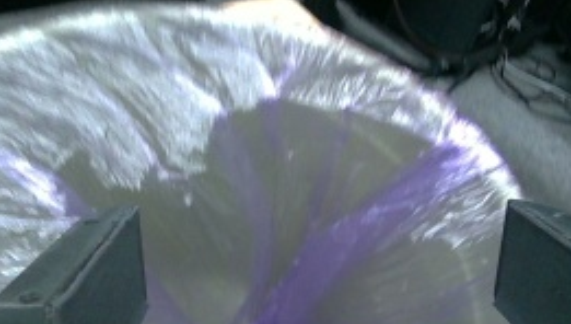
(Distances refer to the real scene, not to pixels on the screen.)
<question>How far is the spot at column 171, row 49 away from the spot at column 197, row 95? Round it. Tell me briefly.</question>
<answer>roughly 2 cm</answer>
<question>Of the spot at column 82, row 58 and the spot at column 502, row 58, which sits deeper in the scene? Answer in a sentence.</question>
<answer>The spot at column 502, row 58 is the more distant one.</answer>
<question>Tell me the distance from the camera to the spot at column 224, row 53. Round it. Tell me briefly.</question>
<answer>20 cm from the camera.</answer>
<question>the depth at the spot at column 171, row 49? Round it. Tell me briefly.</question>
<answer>I'd estimate 20 cm.</answer>
